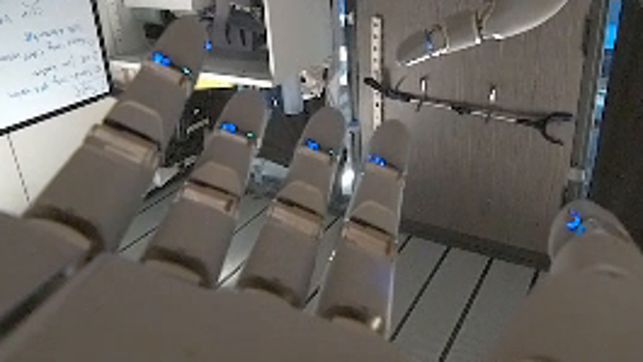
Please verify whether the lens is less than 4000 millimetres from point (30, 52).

Yes.

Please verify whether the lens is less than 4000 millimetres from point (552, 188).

Yes.

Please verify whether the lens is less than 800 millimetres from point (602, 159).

No.

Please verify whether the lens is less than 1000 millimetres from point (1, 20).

No.

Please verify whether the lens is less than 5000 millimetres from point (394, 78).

Yes.

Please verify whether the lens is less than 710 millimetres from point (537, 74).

No.

